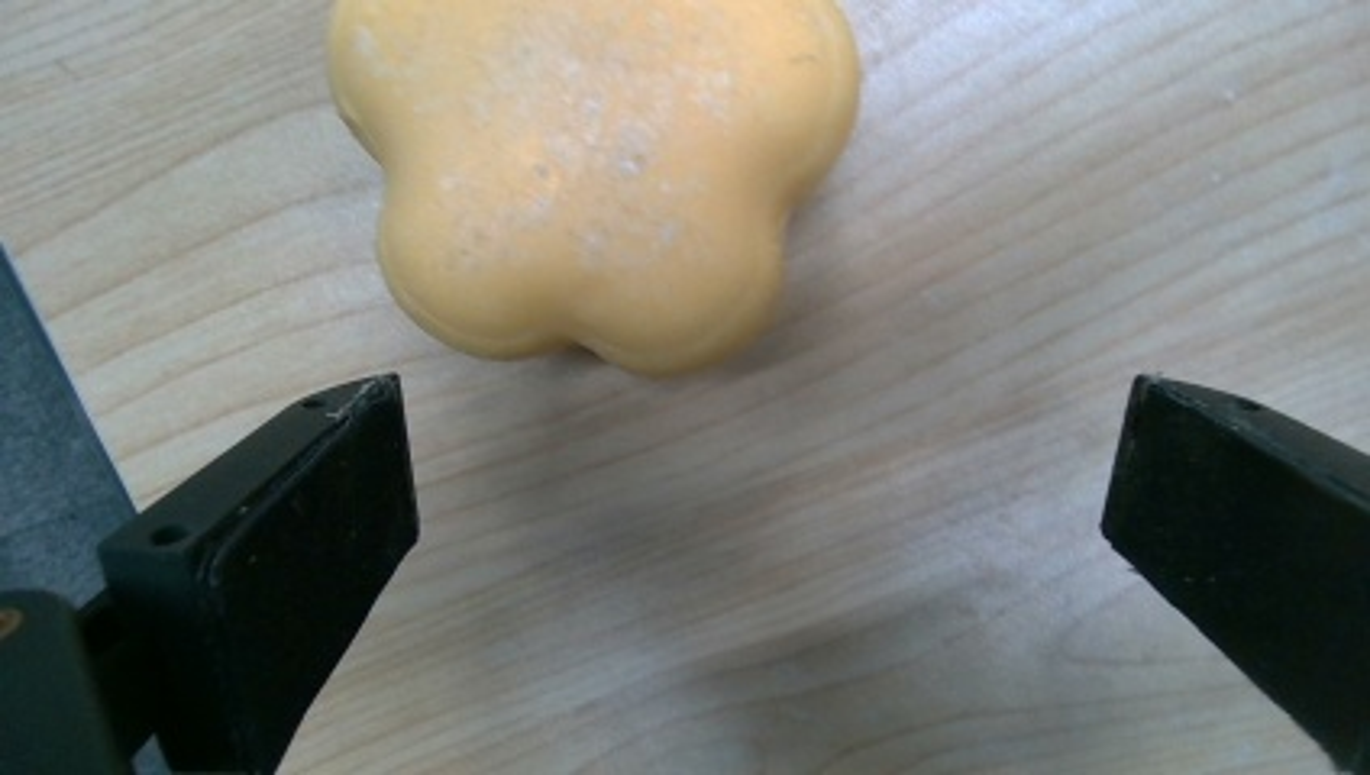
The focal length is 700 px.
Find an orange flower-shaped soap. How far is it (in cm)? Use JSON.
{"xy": [596, 172], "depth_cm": 7.7}
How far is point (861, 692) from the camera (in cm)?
12.2
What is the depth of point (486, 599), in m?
0.12
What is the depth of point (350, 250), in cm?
11.7
